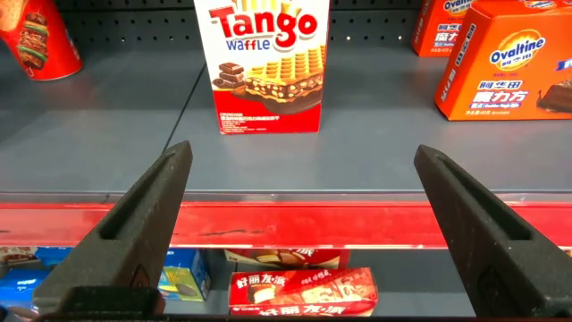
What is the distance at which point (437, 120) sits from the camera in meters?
0.305

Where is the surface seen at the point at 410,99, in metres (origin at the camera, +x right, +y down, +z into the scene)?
(0.146, -0.070, 0.336)

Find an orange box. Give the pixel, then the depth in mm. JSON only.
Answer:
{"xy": [505, 63], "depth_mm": 259}

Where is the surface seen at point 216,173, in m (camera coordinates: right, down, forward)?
(-0.059, 0.012, 0.252)

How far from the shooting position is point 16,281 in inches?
19.94

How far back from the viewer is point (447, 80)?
11.63 inches

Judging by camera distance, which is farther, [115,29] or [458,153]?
[115,29]

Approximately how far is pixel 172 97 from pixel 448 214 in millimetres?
321

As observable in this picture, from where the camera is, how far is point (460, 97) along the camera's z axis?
0.281 m

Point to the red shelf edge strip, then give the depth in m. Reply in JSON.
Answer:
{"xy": [295, 224], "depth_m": 0.240}

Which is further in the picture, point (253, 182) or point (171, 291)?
point (171, 291)

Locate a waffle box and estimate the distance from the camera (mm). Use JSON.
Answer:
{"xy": [262, 63], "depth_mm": 249}

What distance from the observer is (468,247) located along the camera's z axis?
0.086 meters

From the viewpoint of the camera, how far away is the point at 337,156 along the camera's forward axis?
266 millimetres

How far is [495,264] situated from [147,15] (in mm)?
500

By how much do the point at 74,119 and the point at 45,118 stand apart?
0.119ft

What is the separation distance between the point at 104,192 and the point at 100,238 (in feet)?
0.643

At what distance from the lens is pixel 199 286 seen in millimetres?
542

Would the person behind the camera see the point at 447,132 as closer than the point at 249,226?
No

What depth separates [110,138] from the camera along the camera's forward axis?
292 millimetres
